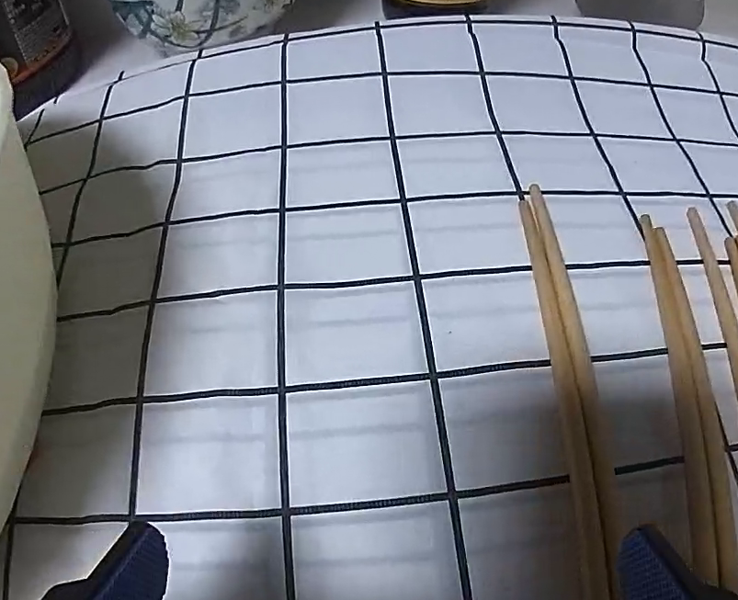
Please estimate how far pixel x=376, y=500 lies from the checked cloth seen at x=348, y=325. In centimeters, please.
6.0
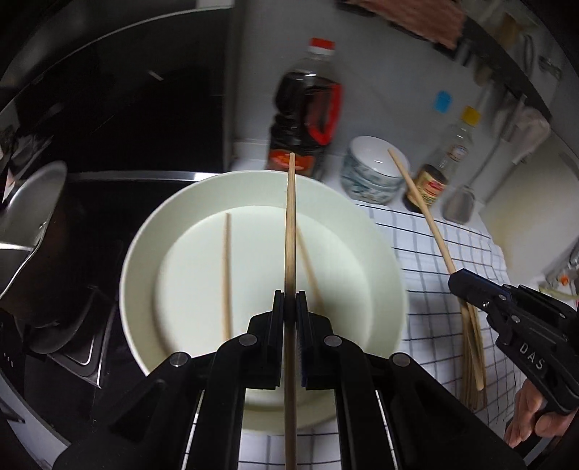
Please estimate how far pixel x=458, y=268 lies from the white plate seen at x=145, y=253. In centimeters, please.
52.6
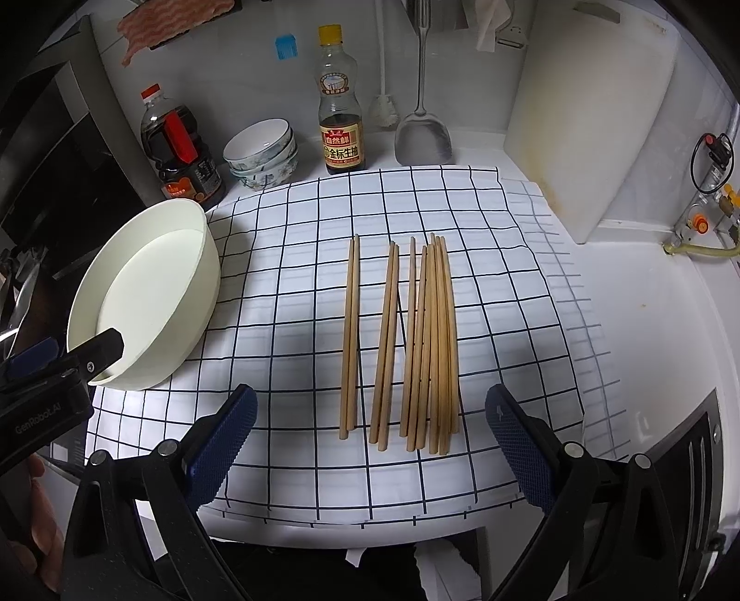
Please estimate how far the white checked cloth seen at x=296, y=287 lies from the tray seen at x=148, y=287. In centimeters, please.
23.8
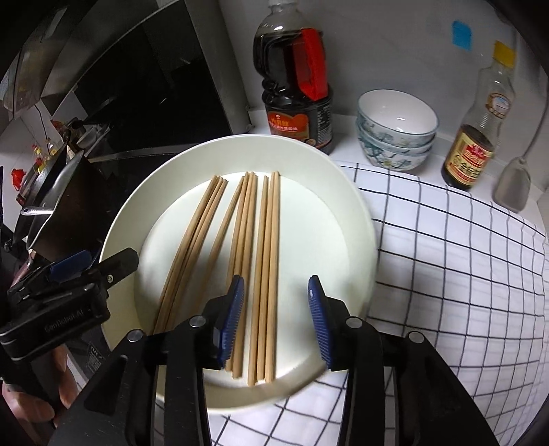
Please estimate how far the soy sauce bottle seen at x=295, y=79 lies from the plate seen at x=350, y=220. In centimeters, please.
18.6
